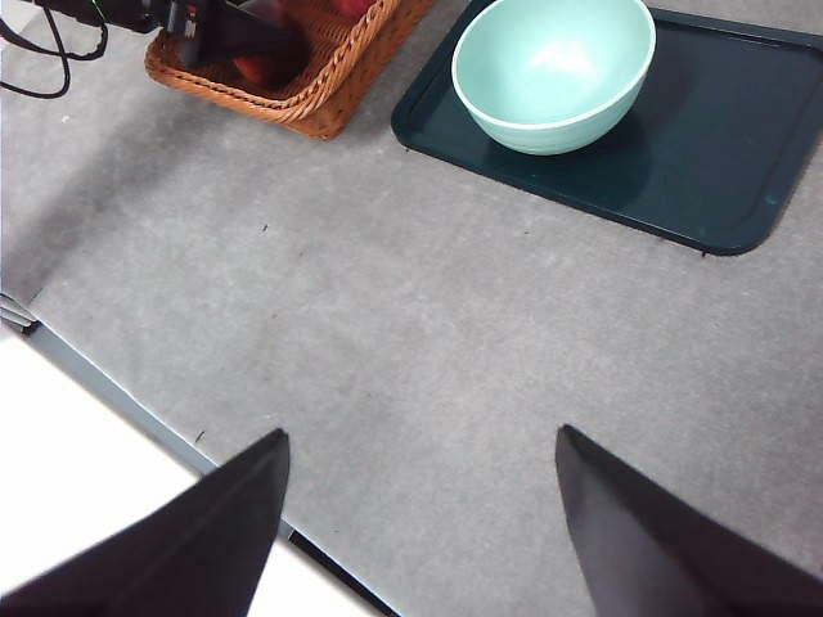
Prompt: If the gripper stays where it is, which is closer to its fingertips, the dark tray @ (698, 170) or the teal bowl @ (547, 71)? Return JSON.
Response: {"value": "dark tray"}

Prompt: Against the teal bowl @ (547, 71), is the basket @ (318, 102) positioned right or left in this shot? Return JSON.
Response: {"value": "left"}

